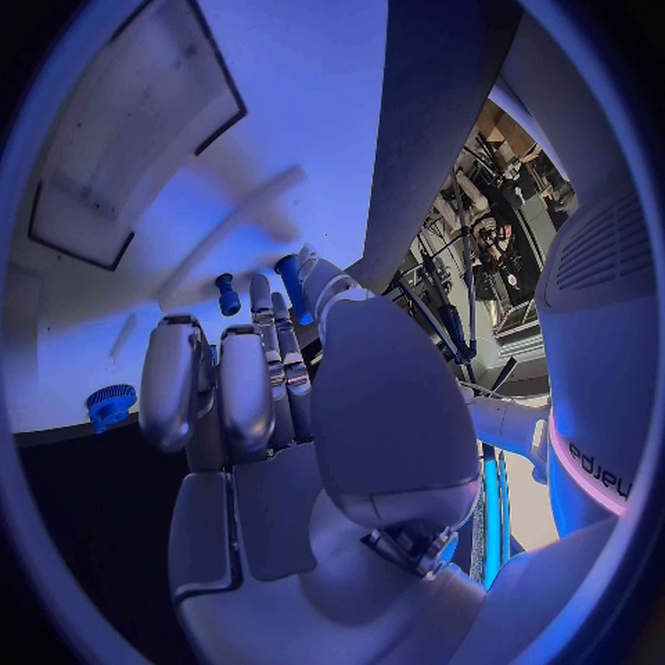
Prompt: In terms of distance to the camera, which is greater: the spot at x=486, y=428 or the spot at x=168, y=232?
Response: spot at x=486, y=428

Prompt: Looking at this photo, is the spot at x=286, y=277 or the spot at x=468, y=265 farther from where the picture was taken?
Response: spot at x=468, y=265

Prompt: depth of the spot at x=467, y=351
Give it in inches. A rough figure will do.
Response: 23

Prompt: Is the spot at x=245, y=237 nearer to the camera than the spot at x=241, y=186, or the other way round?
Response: spot at x=241, y=186

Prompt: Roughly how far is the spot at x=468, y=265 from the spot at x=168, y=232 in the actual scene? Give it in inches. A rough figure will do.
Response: 29

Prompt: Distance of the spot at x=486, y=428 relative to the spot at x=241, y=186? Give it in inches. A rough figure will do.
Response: 22

